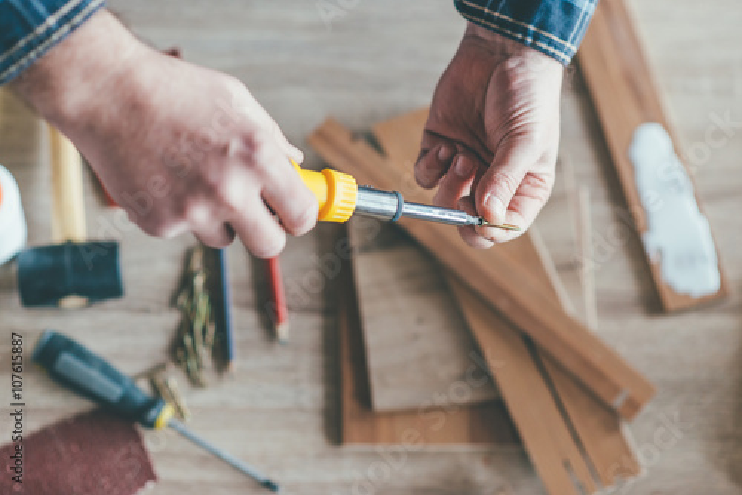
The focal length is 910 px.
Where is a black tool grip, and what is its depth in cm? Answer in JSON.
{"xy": [95, 378], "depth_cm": 77.0}
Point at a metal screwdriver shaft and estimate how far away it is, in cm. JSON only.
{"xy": [414, 211], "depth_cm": 61.8}
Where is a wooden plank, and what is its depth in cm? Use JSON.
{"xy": [540, 266], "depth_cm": 82.1}
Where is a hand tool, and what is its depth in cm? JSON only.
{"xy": [377, 203], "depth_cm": 60.1}
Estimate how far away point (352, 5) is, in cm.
88.4
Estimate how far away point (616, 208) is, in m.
0.861
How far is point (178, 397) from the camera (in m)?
0.791
